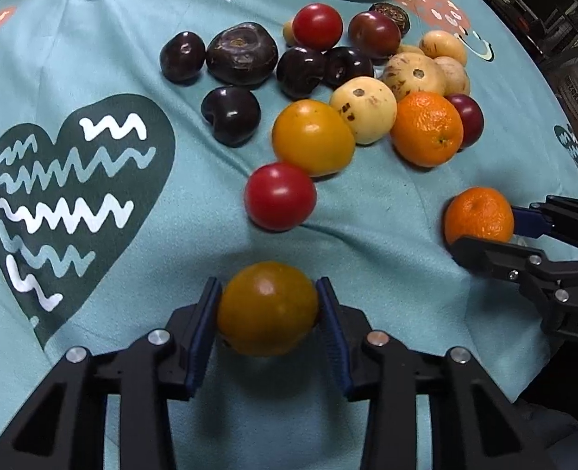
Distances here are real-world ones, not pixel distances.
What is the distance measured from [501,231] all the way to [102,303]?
0.208 meters

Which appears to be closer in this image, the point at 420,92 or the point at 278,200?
the point at 278,200

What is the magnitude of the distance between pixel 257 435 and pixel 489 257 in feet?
0.458

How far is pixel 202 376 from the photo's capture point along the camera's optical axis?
0.077 metres

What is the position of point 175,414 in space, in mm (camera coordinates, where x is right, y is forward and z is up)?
(-50, 105, -84)

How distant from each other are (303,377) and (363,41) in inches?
8.52

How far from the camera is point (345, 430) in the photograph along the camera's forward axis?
0.117 meters

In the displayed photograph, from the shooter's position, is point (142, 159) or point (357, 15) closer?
point (142, 159)

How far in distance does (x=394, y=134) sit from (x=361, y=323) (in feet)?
0.364

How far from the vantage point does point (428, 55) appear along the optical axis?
0.602 ft

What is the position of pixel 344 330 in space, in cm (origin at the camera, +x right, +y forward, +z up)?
(1.8, 8.7, -3.1)

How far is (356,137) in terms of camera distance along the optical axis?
14.5 centimetres

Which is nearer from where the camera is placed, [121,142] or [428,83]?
[121,142]

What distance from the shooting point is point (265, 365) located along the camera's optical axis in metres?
0.120

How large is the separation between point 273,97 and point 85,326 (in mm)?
161

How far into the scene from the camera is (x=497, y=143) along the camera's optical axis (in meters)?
0.198

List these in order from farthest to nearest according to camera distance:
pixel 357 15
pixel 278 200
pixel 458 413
pixel 357 15 → pixel 278 200 → pixel 458 413

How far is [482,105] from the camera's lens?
207 millimetres

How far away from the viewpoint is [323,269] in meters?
0.136

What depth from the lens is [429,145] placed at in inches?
5.47

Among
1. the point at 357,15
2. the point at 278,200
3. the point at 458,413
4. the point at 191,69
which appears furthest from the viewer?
the point at 357,15

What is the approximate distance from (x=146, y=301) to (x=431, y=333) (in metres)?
0.149

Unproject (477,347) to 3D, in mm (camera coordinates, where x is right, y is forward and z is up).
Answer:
(121, 143, -74)
